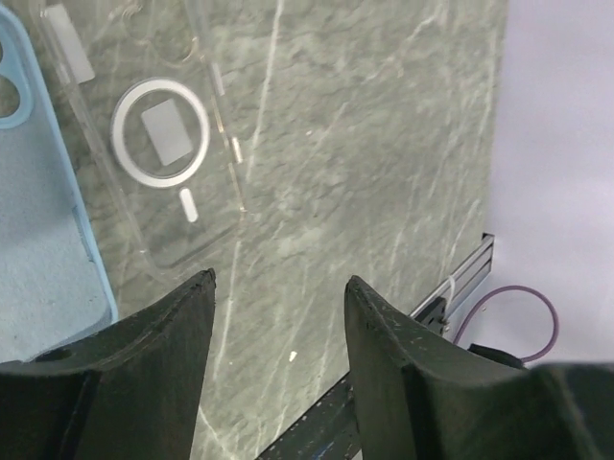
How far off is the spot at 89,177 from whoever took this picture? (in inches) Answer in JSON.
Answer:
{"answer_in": 7.6}
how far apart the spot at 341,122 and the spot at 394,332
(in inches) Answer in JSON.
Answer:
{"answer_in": 10.0}
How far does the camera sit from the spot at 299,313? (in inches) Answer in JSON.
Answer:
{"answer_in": 13.4}
